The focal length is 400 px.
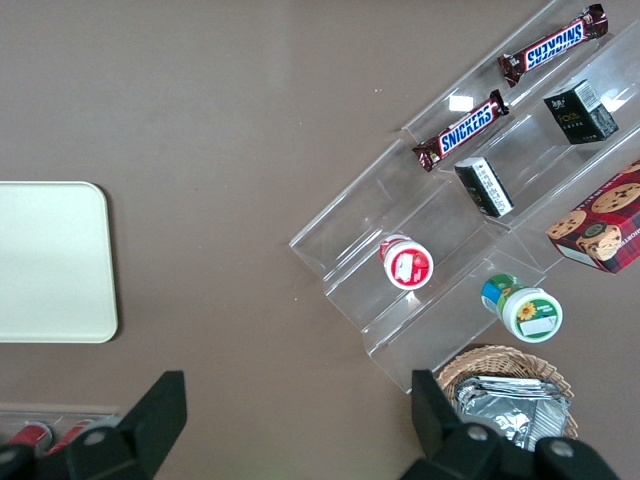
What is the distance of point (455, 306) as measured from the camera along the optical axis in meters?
0.509

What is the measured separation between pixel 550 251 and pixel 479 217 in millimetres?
129

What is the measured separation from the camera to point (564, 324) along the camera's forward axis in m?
0.612

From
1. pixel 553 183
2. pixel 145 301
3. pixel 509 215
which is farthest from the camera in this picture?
pixel 145 301

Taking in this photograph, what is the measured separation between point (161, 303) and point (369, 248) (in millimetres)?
335

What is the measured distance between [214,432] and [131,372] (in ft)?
0.547

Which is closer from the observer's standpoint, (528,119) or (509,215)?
(509,215)

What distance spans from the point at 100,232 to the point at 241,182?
0.229 metres

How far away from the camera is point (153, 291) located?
62.0cm

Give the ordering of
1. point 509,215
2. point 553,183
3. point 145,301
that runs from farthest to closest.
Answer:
point 145,301
point 553,183
point 509,215

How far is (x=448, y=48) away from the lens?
55.7 centimetres

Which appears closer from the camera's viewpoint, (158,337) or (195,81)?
(195,81)

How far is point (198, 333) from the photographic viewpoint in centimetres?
62.9

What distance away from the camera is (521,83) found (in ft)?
1.764

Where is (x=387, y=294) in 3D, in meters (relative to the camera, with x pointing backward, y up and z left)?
(-0.588, -0.085, -0.091)

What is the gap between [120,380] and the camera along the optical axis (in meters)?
0.646

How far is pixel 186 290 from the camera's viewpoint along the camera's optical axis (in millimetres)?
618

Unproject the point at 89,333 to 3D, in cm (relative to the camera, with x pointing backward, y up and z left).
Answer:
(-63.1, -15.2, 37.3)

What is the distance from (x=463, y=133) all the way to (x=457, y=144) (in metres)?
0.015

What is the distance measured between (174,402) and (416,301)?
0.444 meters

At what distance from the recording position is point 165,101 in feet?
1.874

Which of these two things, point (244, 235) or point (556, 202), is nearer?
point (556, 202)

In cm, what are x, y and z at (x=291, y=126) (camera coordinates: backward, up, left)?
(-57.4, 16.0, 5.0)
